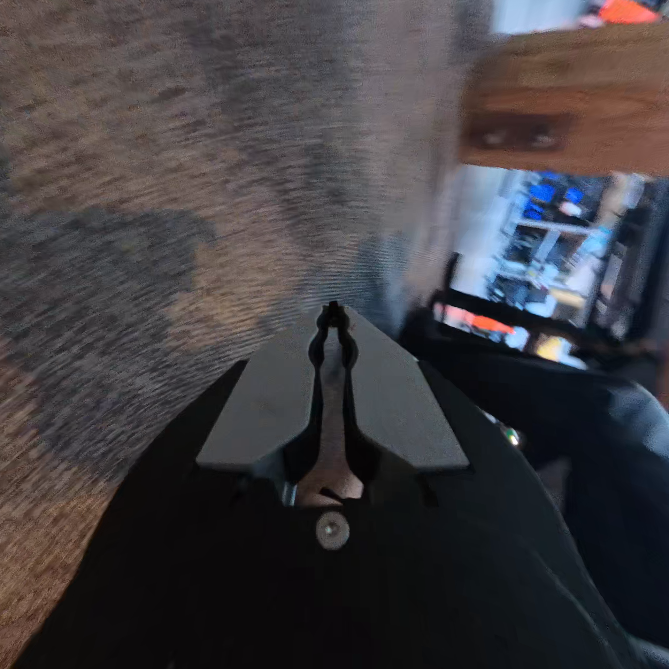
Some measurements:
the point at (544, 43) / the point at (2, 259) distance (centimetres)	92
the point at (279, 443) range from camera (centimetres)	7
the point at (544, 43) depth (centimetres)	57
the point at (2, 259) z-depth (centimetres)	14
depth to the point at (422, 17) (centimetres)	36
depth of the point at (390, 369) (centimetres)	9
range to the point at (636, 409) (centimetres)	40
